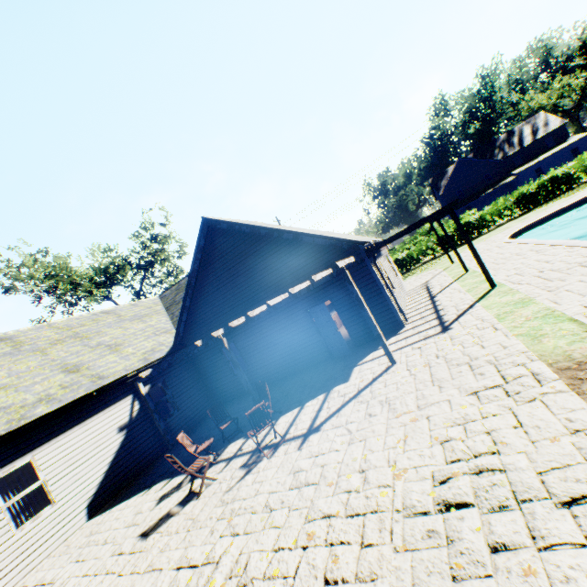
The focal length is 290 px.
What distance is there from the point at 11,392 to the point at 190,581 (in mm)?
9534

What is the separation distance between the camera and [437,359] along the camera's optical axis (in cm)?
693

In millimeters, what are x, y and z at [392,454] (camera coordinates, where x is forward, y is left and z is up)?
(4625, -1554, -2537)

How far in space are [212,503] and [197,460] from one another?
4.71 feet

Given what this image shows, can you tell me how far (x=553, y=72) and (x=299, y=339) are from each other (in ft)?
327

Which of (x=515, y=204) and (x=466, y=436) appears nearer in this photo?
(x=466, y=436)

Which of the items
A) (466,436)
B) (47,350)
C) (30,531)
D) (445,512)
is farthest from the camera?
(47,350)

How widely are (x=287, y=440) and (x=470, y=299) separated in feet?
24.8

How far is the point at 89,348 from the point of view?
1304 centimetres

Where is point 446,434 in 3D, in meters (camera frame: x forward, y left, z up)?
(4.41, -2.30, -2.12)

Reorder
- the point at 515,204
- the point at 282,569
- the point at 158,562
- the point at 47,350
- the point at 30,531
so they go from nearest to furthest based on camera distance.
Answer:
the point at 282,569 → the point at 158,562 → the point at 30,531 → the point at 47,350 → the point at 515,204

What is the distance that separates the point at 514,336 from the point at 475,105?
8288cm

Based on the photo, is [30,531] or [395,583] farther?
[30,531]

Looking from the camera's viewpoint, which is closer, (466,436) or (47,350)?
(466,436)

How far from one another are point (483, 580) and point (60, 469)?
11.1 meters

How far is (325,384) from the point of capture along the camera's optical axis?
941 centimetres

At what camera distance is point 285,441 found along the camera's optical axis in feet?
22.8

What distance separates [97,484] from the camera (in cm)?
945

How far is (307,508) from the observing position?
4457mm

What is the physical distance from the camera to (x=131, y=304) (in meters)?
19.1

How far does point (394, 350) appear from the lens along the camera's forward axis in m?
9.03

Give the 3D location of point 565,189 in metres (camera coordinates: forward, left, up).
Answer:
(22.73, -21.06, 8.06)

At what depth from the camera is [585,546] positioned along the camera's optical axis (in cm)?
237
